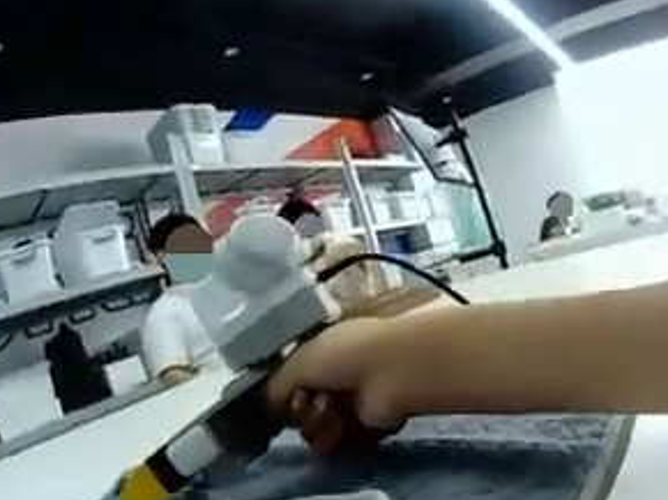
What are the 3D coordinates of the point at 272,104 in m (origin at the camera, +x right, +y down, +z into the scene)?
(-0.515, -1.257, 4.067)

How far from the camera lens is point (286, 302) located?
11.46 inches

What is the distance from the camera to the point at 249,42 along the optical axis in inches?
125.81

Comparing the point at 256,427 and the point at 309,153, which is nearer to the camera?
the point at 256,427

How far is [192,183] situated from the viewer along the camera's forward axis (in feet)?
8.841

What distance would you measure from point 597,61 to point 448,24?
6.632 ft

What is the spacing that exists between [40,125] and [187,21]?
1116mm

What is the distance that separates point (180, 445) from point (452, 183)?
1.768 metres

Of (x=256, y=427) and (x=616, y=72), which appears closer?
(x=256, y=427)

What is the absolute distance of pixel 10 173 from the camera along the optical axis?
2.485 meters

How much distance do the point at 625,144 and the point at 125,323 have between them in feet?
16.115

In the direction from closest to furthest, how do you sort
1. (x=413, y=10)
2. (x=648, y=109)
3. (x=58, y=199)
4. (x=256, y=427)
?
(x=256, y=427) < (x=58, y=199) < (x=413, y=10) < (x=648, y=109)

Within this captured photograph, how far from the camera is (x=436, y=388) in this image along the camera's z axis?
0.241 m

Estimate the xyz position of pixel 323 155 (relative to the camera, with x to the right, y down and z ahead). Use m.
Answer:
(-0.099, -0.889, 4.550)

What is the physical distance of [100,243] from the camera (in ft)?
7.159

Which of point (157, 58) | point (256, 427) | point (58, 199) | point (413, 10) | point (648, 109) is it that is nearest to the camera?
point (256, 427)

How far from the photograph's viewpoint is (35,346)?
2.337m

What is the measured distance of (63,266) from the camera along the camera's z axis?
209.7 centimetres

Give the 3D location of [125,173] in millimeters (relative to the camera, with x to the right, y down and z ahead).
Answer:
(-1126, -460, 2511)

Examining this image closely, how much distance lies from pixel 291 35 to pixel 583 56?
334.7cm

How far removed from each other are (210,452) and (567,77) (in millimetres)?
5665

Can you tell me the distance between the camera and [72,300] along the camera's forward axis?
90.60 inches

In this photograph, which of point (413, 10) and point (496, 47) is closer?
point (413, 10)
